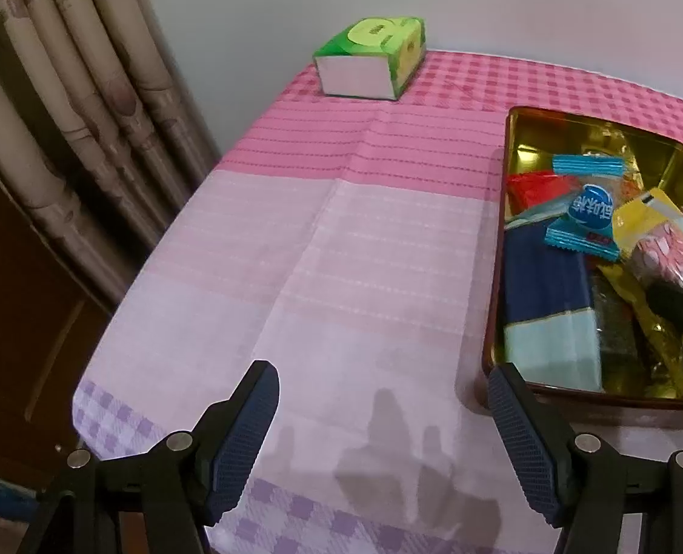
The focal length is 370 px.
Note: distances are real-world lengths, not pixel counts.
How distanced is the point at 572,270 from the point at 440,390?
0.100m

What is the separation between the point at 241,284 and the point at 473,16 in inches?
17.67

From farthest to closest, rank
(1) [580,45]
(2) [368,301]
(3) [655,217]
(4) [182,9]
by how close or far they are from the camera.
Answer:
(4) [182,9]
(1) [580,45]
(2) [368,301]
(3) [655,217]

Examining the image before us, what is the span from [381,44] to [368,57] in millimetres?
24

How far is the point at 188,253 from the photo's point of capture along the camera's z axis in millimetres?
308

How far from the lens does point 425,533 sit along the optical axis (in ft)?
0.511

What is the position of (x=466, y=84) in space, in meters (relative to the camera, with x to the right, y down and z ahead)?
(0.144, -0.229, 0.381)

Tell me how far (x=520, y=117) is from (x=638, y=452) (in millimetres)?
268

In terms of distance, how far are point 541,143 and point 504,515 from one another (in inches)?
11.47

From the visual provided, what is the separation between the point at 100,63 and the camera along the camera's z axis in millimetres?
505

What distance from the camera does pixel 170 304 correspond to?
278 millimetres

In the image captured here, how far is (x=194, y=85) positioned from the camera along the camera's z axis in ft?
2.247

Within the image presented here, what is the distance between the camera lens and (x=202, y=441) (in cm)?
7.6

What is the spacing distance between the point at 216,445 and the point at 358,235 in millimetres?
220

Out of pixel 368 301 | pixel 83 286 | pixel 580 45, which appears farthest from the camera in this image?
pixel 83 286

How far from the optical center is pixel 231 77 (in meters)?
0.638

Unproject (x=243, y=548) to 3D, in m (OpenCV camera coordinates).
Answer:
(-0.060, 0.154, 0.165)

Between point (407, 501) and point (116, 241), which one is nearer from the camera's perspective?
point (407, 501)

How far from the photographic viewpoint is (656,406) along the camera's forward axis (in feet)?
0.407

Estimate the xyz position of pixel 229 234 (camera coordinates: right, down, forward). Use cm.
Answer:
(-9.7, -3.6, 30.9)

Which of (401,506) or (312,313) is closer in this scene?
(401,506)

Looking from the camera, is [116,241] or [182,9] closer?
[182,9]

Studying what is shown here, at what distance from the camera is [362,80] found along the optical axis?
0.376 metres
